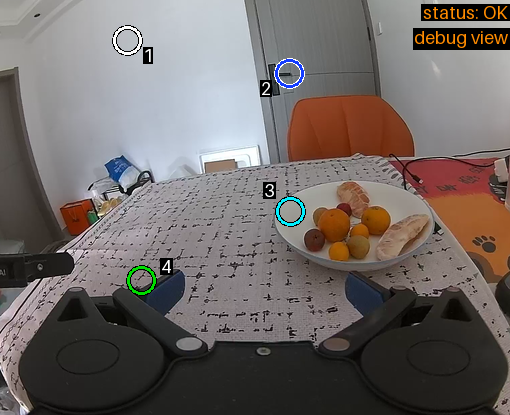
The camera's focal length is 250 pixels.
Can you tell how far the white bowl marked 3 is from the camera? approximately 1.1 ft
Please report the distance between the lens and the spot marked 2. approximately 5.2 ft
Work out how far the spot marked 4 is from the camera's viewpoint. approximately 1.0 ft
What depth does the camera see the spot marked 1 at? approximately 5.0 ft
